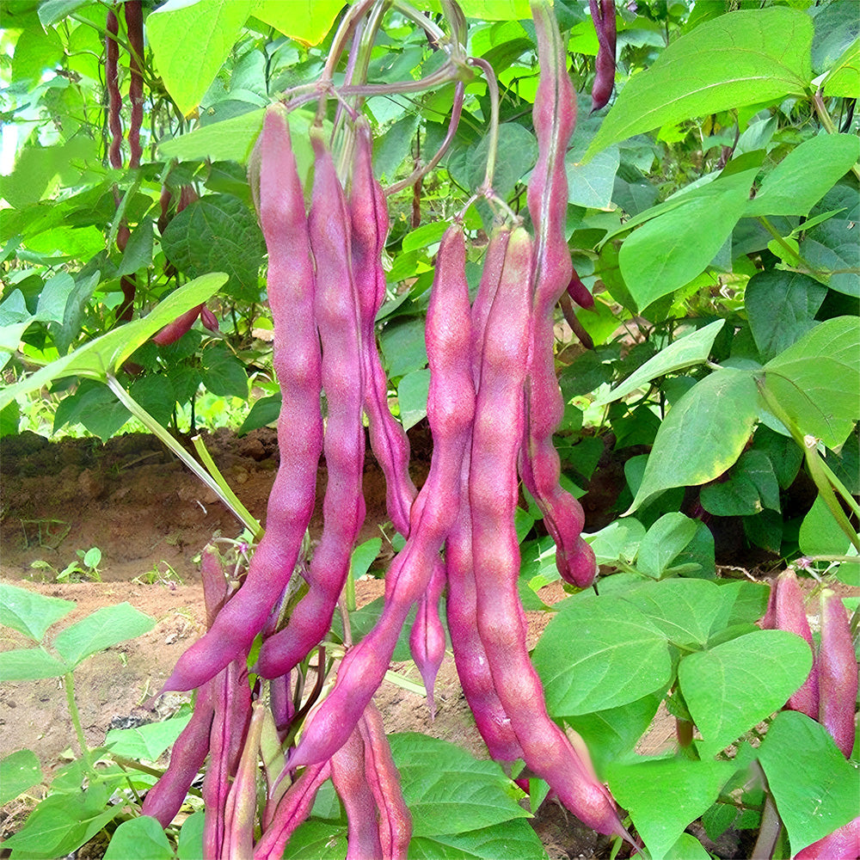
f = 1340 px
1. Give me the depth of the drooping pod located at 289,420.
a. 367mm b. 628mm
a
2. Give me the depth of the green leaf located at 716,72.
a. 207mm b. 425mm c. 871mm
b
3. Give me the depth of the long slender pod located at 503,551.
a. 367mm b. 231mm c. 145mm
a
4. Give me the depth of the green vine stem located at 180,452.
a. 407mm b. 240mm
a
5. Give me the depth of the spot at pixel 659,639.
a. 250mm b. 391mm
b
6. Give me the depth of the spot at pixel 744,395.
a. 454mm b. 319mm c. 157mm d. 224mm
a
